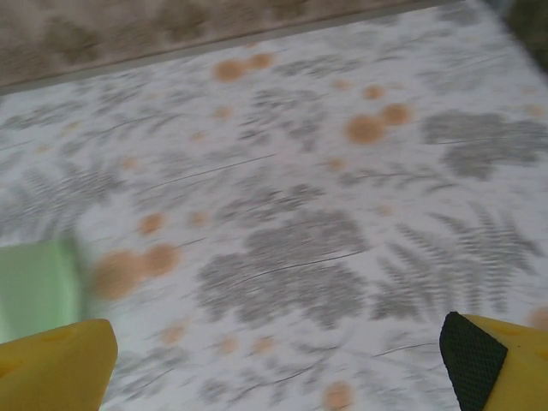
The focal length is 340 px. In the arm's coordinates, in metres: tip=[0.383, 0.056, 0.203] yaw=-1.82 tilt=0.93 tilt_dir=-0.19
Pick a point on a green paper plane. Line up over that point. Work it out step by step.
Green paper plane: pixel (34, 289)
Going straight down, the gripper lands at: (301, 365)
Offset right in the image ≈ -0.238 m
Offset up in the image ≈ 0.066 m
Image right, in the arm's axes = (cos(yaw), sin(yaw)) = (cos(-1.82), sin(-1.82)) = (-0.247, -0.969)
Image up, in the arm's axes = (-sin(yaw), cos(yaw)) = (0.969, -0.247)
Move = offset right × image right + offset up × image up = -0.238 × (-0.247, -0.969) + 0.066 × (0.969, -0.247) = (0.123, 0.214) m
Goal = tip + move = (0.383, 0.056) + (0.123, 0.214) = (0.506, 0.270) m
Length of the move = √(0.123² + 0.214²) = 0.247 m
Lined up before moving (within 0.02 m)? 0.247 ≥ 0.02, so no
